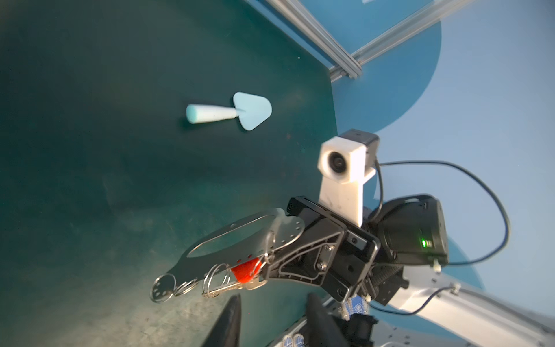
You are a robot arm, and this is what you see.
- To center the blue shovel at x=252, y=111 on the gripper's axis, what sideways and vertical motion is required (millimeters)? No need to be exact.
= 39 left; 43 up
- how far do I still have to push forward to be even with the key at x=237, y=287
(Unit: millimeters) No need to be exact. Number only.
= 45
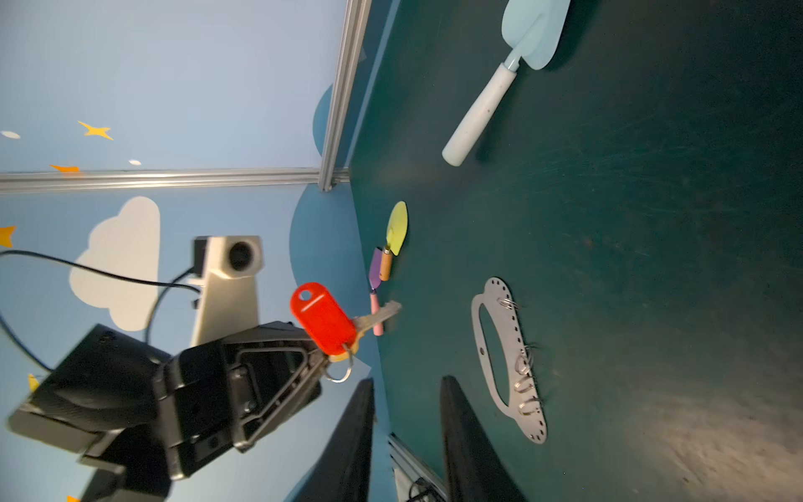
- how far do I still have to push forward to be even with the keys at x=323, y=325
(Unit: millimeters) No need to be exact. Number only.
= 65
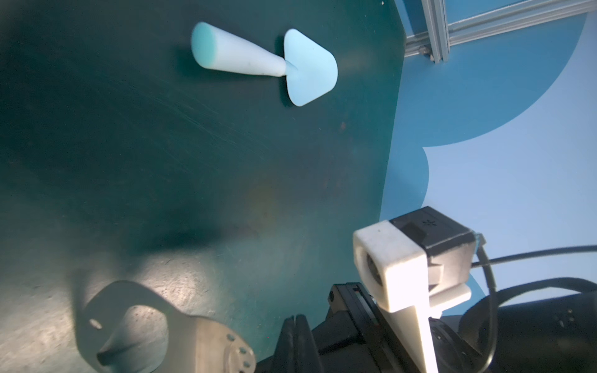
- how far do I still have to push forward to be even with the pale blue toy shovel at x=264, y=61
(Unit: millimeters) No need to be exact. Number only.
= 166
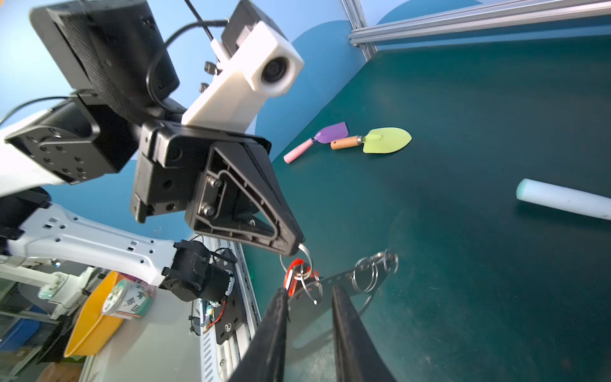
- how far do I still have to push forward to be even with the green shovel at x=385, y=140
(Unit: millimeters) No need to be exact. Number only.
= 381
